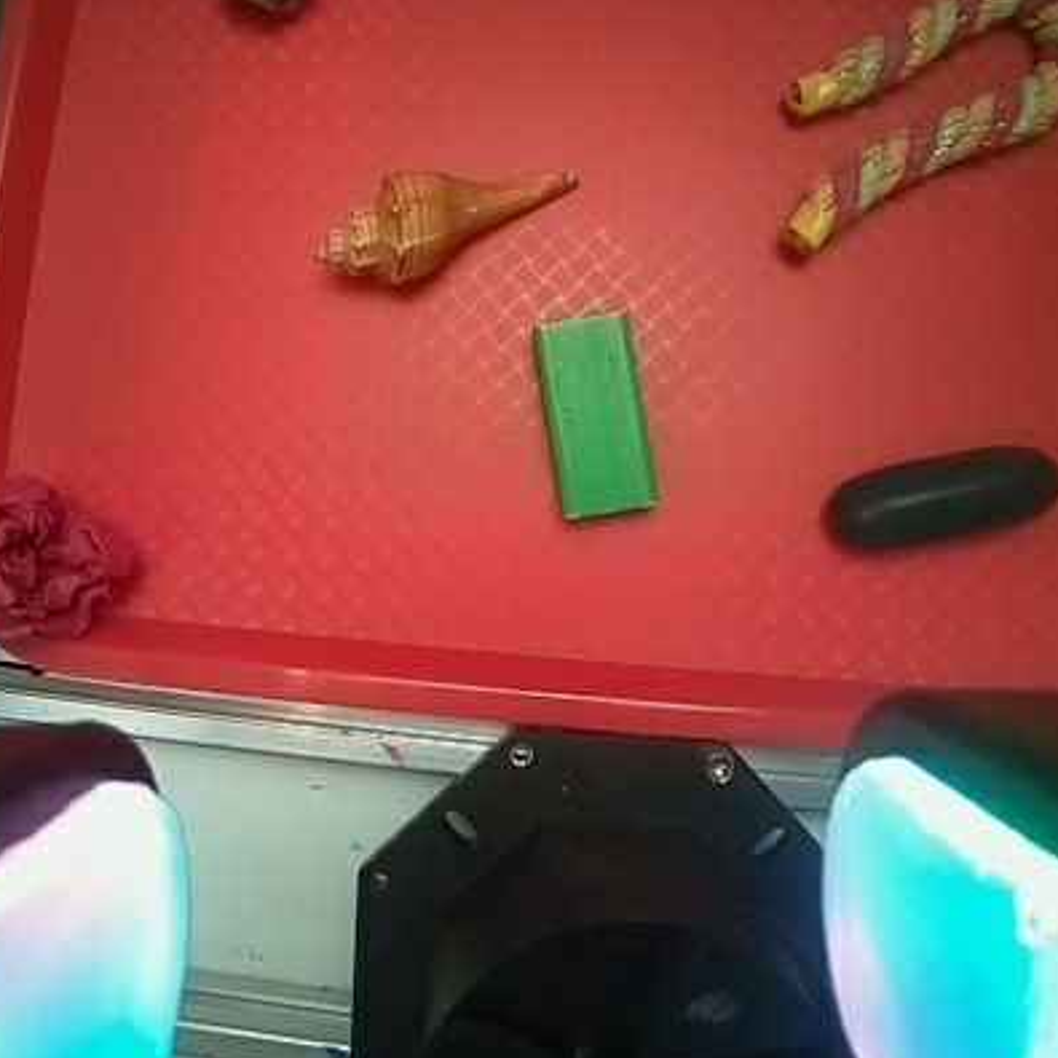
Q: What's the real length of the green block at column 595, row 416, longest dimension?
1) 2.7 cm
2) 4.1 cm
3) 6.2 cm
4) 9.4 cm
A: 3
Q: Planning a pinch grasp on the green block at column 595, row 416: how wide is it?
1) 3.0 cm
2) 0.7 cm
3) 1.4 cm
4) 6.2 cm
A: 1
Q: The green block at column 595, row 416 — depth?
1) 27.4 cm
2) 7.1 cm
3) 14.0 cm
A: 1
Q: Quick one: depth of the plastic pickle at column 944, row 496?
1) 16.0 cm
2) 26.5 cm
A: 2
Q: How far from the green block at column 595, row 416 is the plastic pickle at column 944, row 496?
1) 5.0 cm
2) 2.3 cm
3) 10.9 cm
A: 3
